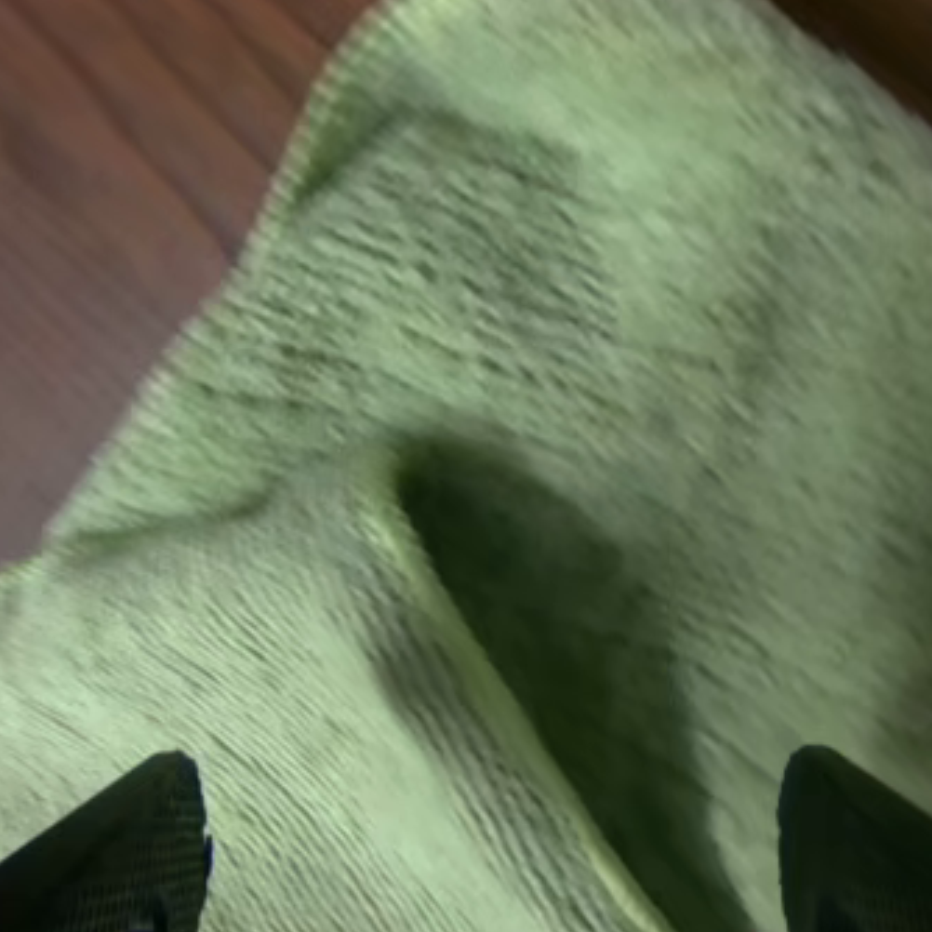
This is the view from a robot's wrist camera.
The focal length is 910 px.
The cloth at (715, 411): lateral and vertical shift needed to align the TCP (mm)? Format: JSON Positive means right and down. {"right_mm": 29, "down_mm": -33}
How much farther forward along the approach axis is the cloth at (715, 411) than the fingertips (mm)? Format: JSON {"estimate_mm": 36}
